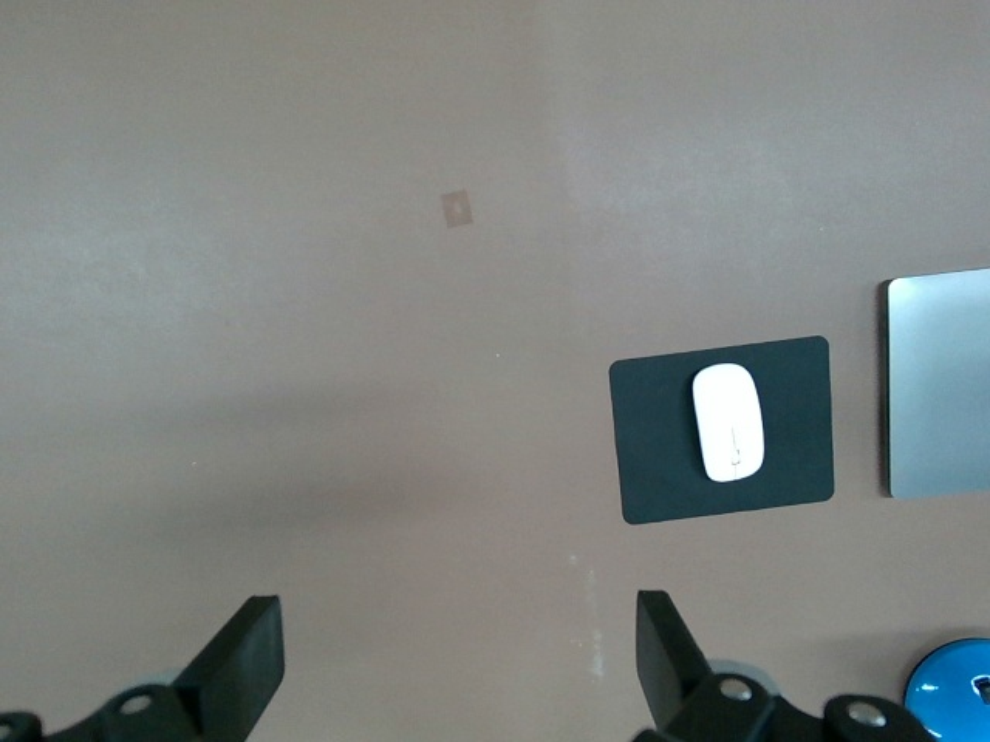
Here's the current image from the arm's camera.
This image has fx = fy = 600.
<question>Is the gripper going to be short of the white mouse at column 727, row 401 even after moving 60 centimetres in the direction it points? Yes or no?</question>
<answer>No.</answer>
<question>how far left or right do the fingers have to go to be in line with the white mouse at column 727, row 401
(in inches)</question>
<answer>Right by 8.6 inches.</answer>
